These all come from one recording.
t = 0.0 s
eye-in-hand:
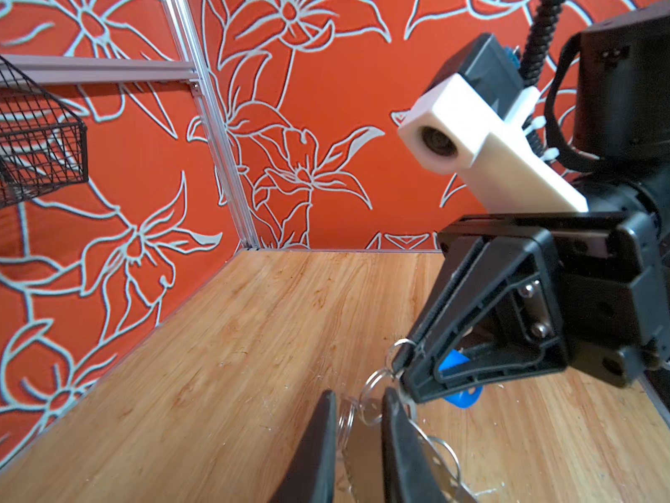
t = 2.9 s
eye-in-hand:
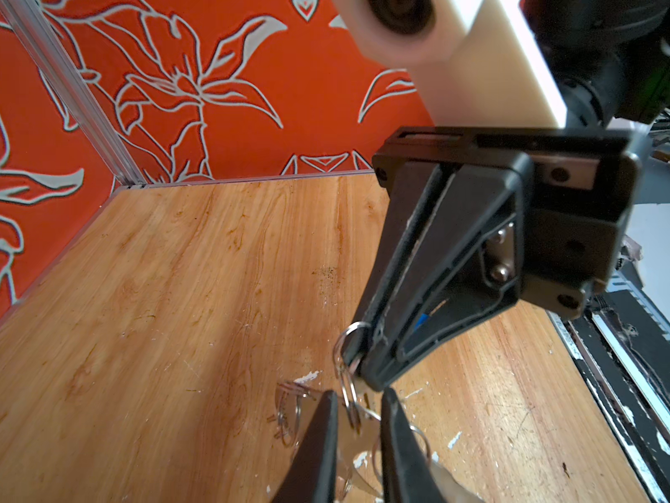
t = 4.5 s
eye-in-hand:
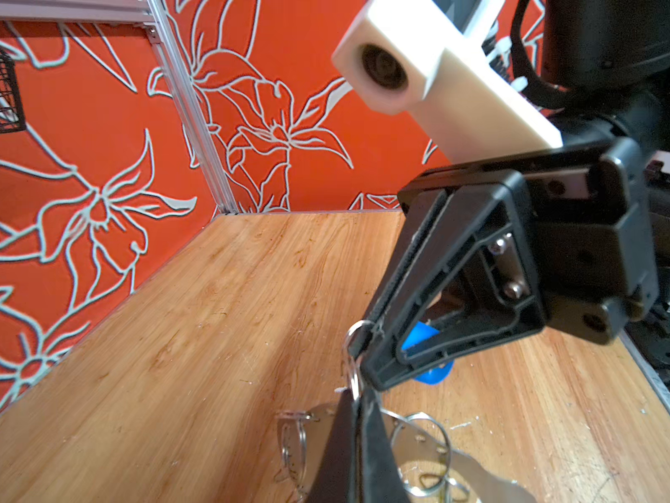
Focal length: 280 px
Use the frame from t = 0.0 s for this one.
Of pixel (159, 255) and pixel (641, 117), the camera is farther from pixel (159, 255).
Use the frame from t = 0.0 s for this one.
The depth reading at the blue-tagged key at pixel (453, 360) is 13 centimetres.
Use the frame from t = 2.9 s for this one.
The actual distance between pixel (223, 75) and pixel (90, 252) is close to 36 centimetres.
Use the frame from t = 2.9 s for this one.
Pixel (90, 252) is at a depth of 49 centimetres.
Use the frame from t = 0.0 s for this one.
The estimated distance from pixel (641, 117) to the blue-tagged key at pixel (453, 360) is 15 centimetres.
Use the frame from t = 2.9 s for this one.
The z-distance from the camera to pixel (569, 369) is 29 centimetres.
